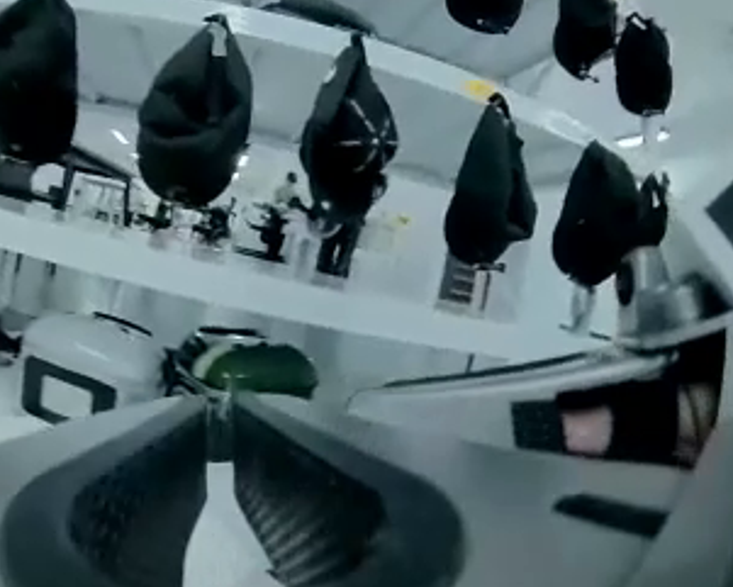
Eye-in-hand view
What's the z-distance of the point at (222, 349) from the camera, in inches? Roughly 30.9 in from the viewpoint.
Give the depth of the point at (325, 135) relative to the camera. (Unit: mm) Around 436 mm.
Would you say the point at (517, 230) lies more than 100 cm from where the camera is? no
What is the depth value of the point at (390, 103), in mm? Depth: 645 mm.
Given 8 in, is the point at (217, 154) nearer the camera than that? no
